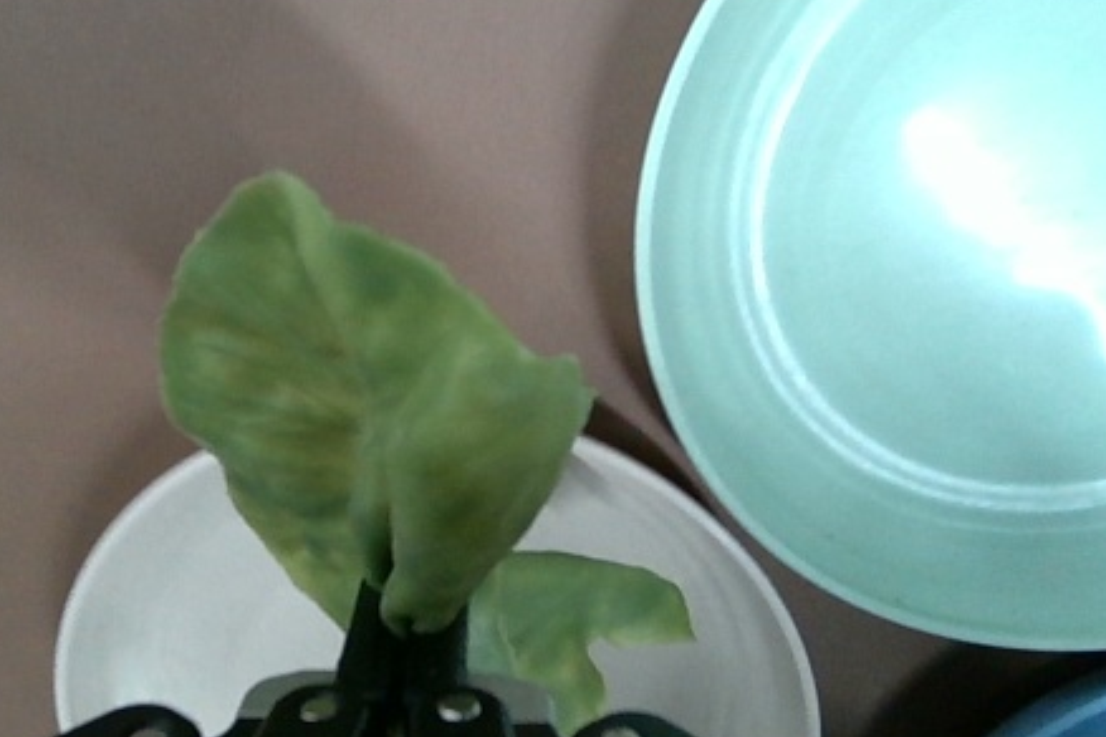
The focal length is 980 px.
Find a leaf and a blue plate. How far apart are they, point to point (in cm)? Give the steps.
Leaf: pixel (392, 437), depth ≈ 14.0 cm
Blue plate: pixel (958, 223), depth ≈ 21.3 cm
Difference in the image plane ≈ 12.3 cm
Depth difference = 21.3 - 14.0 = 7.3 cm
Distance = √(difference in the image plane² + depth difference²) = √(12.3² + 7.3²) = 14.3 cm
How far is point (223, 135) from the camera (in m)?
0.229
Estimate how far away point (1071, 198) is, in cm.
21.0
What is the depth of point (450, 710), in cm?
12.0
